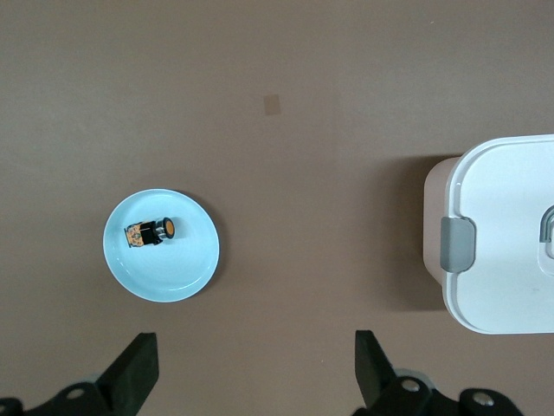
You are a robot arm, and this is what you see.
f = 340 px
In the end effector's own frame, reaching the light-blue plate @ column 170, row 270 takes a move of 17.2 centimetres left, 7.0 centimetres down and 38.5 centimetres forward.
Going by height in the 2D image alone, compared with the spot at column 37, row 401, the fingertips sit higher.
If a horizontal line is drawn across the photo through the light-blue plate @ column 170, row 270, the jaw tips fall below it.
